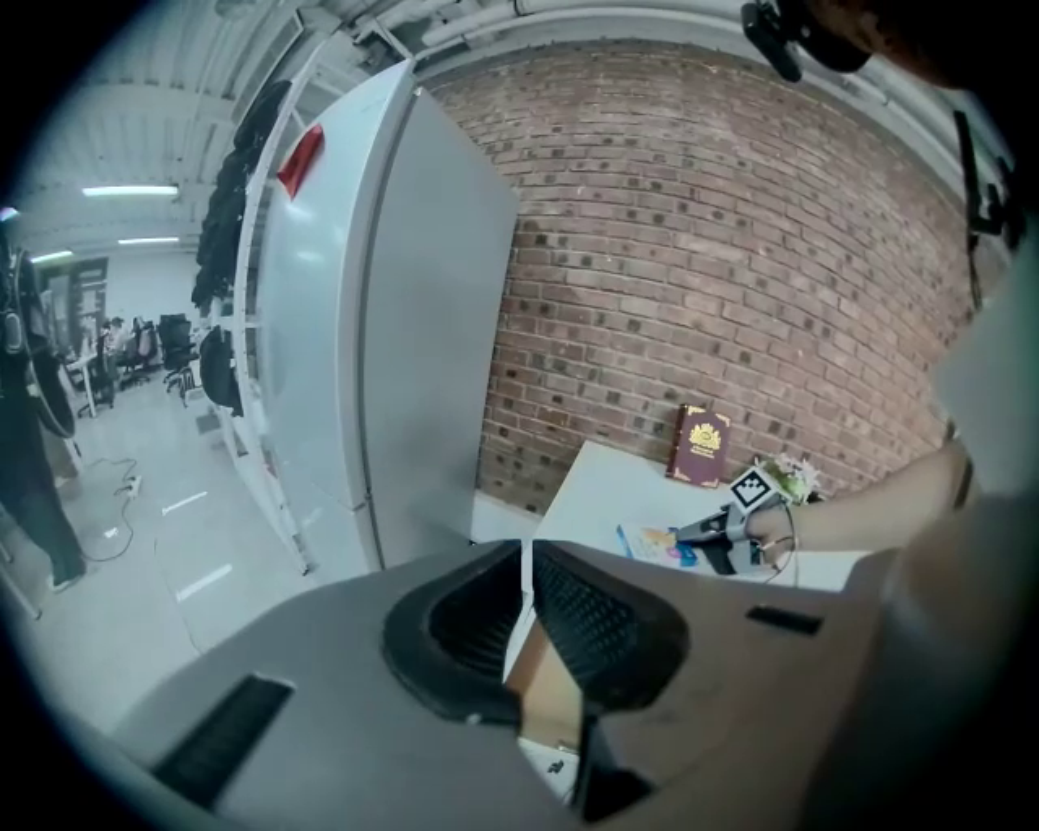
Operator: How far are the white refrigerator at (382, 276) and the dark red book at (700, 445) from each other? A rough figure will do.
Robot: Best guess: 866 millimeters.
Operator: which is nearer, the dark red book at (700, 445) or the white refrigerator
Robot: Looks like the white refrigerator.
